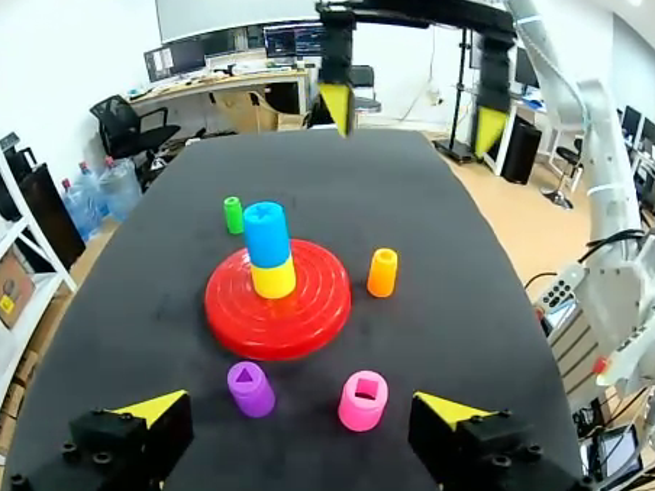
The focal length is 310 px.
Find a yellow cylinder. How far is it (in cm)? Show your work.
Position in the image: (274, 283)
Edge pixels: (253, 284), (294, 275)
Apparent span = sqrt((294 - 253)^2 + (284 - 275)^2) = 42 px
True span: about 4.5 cm
Depth = focal length * true span / apparent span = 310 * 4.5 / 42 = 33.2 cm
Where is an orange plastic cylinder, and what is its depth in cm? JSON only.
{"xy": [383, 268], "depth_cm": 33.0}
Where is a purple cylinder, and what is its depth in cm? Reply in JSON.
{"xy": [248, 384], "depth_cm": 24.0}
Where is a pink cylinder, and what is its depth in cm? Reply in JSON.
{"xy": [364, 396], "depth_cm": 24.2}
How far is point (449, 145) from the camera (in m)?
2.055
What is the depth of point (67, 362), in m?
0.310
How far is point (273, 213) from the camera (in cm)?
27.4
